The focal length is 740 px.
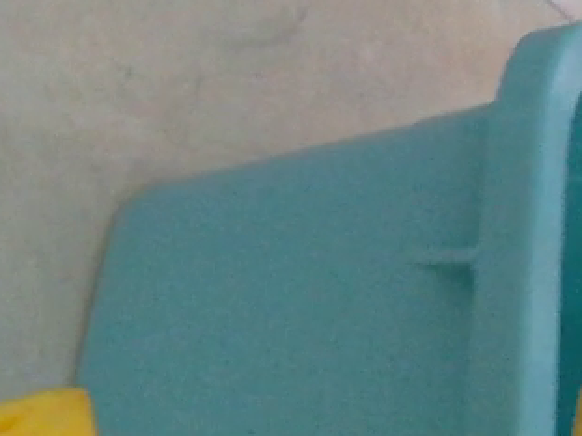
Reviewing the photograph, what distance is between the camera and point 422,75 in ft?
1.457

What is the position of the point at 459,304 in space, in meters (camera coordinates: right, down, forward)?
(0.037, 0.018, 0.159)

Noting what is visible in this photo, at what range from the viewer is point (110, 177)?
28.2 cm

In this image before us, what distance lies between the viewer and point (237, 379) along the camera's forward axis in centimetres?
20.6

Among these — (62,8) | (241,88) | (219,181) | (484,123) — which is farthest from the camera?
(241,88)

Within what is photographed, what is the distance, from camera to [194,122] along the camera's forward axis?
312 mm

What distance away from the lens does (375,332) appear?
0.175m

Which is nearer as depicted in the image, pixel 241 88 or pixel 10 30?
pixel 10 30

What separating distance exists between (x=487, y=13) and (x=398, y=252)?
0.388 m

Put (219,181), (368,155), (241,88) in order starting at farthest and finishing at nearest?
(241,88)
(219,181)
(368,155)

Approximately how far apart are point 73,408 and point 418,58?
1.267 ft

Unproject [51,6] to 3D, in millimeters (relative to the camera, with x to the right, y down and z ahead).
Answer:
(-88, -78, 265)

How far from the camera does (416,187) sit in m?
0.179

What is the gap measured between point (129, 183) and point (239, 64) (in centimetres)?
8.3

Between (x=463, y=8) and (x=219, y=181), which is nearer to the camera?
(x=219, y=181)

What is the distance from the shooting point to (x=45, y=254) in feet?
0.861

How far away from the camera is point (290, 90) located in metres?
0.357

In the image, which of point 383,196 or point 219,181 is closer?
point 383,196

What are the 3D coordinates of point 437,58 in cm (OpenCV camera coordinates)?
(9.4, -10.2, 45.8)

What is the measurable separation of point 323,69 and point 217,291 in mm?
185

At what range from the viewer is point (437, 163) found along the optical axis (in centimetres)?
17.6

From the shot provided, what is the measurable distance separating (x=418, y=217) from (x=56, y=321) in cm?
14.8

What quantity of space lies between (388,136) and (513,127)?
0.051 m
